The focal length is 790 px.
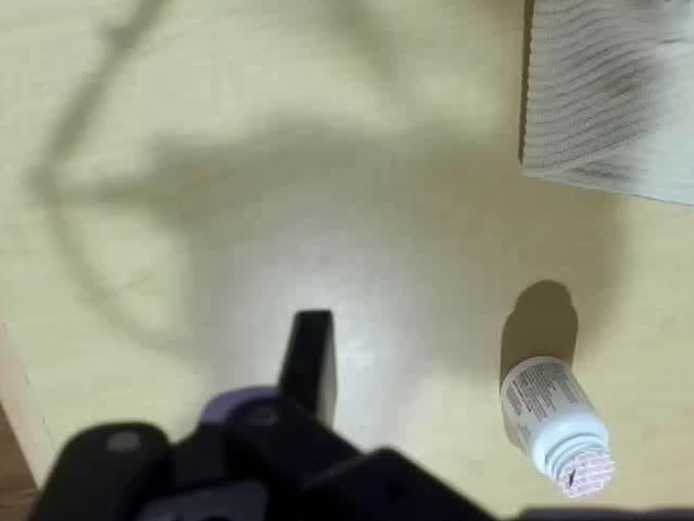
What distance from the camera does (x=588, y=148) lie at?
1.406 feet

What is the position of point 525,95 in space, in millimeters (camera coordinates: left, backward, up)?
(-98, -426, 90)

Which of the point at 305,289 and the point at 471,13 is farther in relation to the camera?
the point at 305,289

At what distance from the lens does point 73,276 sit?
1.448 feet

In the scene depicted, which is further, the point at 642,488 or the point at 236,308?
the point at 642,488

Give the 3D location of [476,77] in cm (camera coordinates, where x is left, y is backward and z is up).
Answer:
(-6.9, -41.7, 9.8)

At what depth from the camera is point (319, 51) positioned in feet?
1.317

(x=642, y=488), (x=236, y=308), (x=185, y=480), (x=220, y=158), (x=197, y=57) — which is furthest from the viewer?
(x=642, y=488)

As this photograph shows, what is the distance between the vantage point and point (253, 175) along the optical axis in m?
0.428

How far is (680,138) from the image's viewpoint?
43.6 centimetres

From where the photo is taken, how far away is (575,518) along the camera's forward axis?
9.7 centimetres

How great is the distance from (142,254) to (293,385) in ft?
1.084

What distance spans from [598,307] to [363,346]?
155 mm

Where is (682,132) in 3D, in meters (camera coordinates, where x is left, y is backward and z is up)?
(-0.191, -0.434, 0.073)

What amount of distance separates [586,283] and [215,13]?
0.273 metres

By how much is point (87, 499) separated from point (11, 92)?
34.1 centimetres

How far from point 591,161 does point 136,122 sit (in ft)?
0.797

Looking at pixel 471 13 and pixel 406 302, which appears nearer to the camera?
pixel 471 13

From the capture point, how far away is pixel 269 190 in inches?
17.04

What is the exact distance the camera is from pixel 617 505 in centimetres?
59.1

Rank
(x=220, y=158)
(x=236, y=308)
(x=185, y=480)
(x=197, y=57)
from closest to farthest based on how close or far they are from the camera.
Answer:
(x=185, y=480)
(x=197, y=57)
(x=220, y=158)
(x=236, y=308)

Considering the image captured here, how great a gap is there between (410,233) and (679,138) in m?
0.162

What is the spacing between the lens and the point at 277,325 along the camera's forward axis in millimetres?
473
